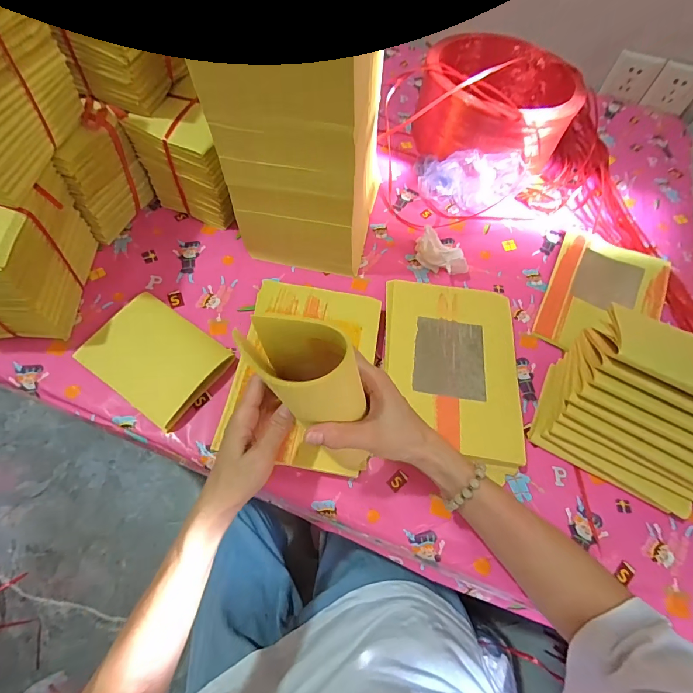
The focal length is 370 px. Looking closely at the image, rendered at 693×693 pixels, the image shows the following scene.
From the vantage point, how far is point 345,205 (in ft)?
1.50

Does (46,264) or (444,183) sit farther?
(444,183)

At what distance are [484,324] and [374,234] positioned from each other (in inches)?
9.10

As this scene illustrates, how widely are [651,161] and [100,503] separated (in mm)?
1577

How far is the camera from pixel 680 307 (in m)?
0.55

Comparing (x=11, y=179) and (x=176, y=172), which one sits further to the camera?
(x=176, y=172)

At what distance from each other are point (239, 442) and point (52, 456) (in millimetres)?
1127

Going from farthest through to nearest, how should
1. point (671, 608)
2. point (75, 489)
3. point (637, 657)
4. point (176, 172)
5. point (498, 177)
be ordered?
point (75, 489)
point (498, 177)
point (176, 172)
point (671, 608)
point (637, 657)

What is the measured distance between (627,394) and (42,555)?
1.35 meters

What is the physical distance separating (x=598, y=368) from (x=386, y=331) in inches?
9.36

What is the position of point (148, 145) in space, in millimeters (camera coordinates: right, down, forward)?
(-262, -266, 494)

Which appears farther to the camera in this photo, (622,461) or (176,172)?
(176,172)

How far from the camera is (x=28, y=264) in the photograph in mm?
396

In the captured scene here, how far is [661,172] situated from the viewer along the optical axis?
28.74 inches

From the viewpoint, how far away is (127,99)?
1.512 ft

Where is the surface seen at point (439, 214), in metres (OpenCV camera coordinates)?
(0.158, -0.223, 0.632)

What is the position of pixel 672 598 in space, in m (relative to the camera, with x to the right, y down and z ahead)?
(0.327, 0.253, 0.375)

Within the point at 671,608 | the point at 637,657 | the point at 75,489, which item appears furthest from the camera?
the point at 75,489

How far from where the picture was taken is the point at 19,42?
0.36 meters

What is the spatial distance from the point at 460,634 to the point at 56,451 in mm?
1200

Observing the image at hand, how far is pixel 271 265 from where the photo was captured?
0.55m

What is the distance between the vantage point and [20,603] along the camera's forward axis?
93.8 centimetres

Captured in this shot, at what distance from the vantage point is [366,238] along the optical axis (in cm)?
59.4
